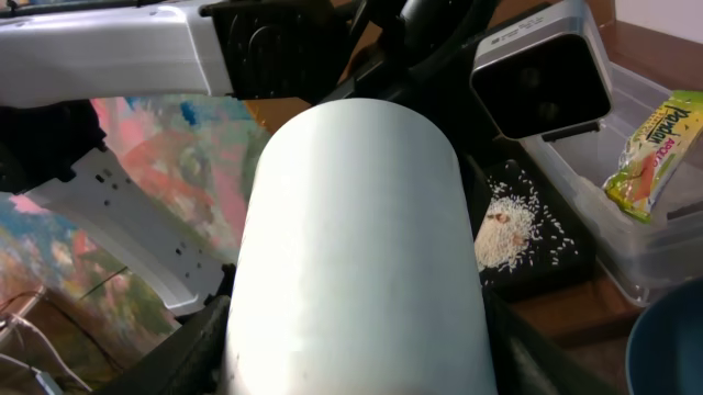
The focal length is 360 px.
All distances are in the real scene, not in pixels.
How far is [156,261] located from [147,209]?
5.4 centimetres

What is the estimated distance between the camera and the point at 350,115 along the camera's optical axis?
9.2cm

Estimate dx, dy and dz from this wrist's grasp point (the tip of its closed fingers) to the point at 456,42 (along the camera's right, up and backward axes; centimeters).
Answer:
(5.9, 11.8, -9.8)

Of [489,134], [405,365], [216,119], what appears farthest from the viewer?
[216,119]

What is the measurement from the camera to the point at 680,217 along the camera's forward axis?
0.361m

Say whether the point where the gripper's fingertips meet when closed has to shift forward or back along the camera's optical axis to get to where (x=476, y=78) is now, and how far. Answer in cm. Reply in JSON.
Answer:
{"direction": "forward", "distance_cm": 5.0}

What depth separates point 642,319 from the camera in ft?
0.928

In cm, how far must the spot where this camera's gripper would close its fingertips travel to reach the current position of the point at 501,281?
34.9

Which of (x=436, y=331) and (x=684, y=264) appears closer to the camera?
(x=436, y=331)

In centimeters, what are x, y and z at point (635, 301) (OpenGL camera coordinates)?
(27.5, -10.1, -33.8)

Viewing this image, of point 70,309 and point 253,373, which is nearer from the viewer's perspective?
point 253,373

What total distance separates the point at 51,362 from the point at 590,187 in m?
1.582

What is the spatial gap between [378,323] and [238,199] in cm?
102.2

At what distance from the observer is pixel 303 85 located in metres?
0.215

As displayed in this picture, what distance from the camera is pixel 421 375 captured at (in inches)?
2.42

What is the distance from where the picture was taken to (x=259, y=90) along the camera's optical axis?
8.65 inches

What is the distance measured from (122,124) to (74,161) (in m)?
0.720

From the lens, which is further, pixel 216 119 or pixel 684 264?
pixel 216 119

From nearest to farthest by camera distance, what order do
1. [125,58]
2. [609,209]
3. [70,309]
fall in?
[125,58] < [609,209] < [70,309]

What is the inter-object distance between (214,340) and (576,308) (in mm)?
390

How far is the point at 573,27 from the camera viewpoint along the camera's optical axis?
0.414 ft

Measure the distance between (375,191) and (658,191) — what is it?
394mm

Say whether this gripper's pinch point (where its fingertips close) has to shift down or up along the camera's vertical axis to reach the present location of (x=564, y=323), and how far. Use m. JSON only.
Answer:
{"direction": "down", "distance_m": 0.094}

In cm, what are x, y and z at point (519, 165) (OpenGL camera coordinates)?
(26.8, 4.8, -55.8)

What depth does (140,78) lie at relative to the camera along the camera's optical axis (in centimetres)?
22.7

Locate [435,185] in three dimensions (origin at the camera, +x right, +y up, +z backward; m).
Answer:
(0.022, 0.002, -0.089)

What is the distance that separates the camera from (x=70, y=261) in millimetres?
1213
